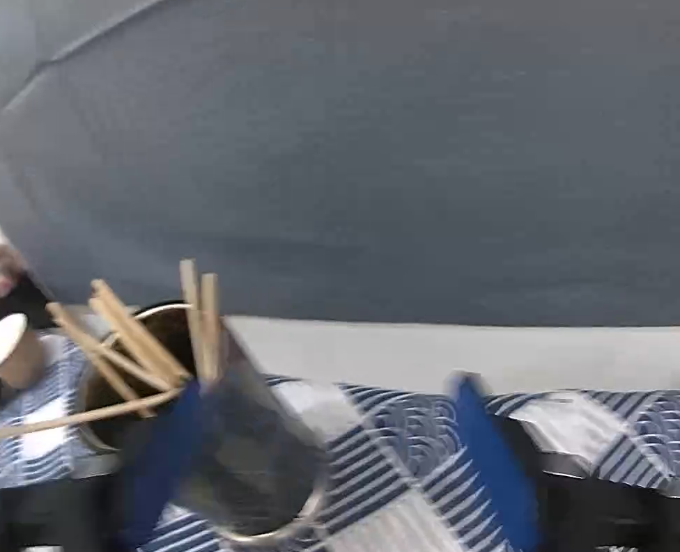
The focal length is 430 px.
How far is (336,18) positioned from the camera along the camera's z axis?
0.648ft

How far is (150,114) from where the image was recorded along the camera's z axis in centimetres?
27.6

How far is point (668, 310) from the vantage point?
10.61 inches

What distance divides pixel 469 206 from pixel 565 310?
0.417 feet

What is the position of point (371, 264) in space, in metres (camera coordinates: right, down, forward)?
(0.024, -0.009, 0.329)

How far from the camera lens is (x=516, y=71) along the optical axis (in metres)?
0.191

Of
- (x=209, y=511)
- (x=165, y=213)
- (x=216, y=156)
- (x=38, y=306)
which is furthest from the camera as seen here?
(x=38, y=306)

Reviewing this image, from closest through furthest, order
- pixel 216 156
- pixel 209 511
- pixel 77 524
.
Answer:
pixel 77 524, pixel 209 511, pixel 216 156

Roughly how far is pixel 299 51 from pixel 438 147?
0.321ft

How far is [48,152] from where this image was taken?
0.338 m

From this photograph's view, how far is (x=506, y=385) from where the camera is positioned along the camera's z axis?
1.049 feet

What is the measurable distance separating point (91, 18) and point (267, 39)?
141 mm

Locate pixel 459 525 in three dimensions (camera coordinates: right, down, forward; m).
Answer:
(0.083, 0.170, 0.248)

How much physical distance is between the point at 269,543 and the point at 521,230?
28.5 centimetres

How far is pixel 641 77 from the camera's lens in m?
0.166

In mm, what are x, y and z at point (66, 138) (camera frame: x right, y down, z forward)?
(-246, -125, 316)

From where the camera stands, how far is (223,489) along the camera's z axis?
0.211m

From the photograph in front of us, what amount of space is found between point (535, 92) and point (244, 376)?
0.704 ft

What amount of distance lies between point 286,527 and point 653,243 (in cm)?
32.4

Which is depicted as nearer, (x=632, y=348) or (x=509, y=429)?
(x=509, y=429)

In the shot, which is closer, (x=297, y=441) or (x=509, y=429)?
(x=509, y=429)

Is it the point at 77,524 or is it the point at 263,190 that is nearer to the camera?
the point at 77,524

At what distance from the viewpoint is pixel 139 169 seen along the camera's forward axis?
1.056ft
